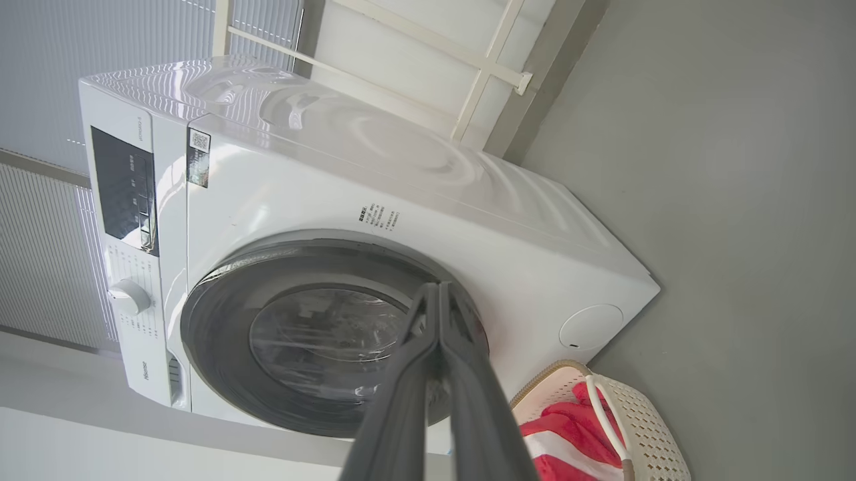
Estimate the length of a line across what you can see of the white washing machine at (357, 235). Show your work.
Real span ≈ 82.8 cm
Opposite edges: (108, 274), (578, 201)
Span in pixels = sqrt((578 - 108)^2 + (274 - 201)^2) = 476 px
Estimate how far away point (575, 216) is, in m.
0.629
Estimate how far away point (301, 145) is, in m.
0.401
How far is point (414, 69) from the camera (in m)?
1.092
